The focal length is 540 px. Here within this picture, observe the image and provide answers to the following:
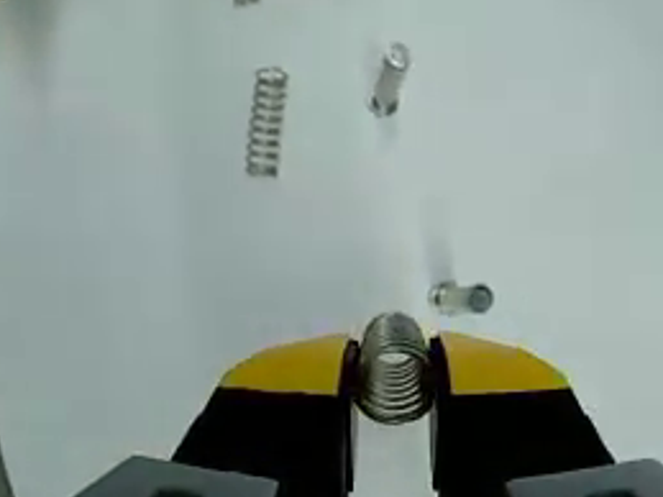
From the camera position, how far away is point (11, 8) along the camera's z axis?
10.55 inches

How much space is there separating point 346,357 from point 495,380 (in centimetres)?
3.2

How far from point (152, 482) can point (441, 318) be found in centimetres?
20.6

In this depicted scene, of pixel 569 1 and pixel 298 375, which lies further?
pixel 569 1

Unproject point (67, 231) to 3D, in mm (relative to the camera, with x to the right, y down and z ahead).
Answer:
(-134, -2, 256)

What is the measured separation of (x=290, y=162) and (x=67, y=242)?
12.3 cm

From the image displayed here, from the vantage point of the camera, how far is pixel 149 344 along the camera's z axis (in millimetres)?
252

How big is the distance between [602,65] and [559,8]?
4.3 cm

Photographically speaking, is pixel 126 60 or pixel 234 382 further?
pixel 126 60

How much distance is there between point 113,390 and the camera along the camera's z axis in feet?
0.816

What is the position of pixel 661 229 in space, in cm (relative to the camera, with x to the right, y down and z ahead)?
(18.2, -0.1, 26.5)

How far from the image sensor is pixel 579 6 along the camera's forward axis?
0.278 m

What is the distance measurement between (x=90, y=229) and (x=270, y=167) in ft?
0.320

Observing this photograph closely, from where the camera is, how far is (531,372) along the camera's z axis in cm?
9.4

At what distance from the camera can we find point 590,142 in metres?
0.269

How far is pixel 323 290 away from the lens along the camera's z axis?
25.7 centimetres

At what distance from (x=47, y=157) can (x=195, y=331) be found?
12.0 centimetres

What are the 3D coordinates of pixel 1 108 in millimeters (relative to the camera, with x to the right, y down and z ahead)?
(-190, -66, 262)

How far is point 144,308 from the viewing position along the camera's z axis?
254mm

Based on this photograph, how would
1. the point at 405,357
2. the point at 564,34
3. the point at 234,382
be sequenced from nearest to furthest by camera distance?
the point at 234,382, the point at 405,357, the point at 564,34

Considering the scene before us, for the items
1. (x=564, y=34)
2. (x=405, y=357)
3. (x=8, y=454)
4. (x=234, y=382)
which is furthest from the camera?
(x=564, y=34)

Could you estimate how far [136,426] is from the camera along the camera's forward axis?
0.247m
